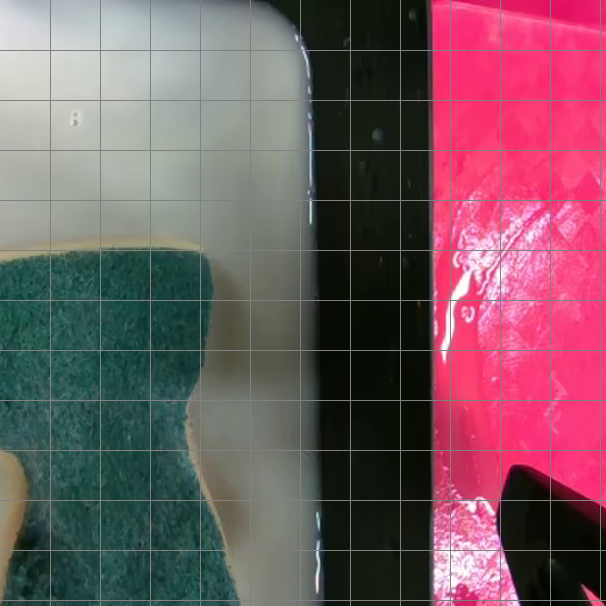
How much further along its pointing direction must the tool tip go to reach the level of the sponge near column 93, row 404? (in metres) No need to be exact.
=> 0.02
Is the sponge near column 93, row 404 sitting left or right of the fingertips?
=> left
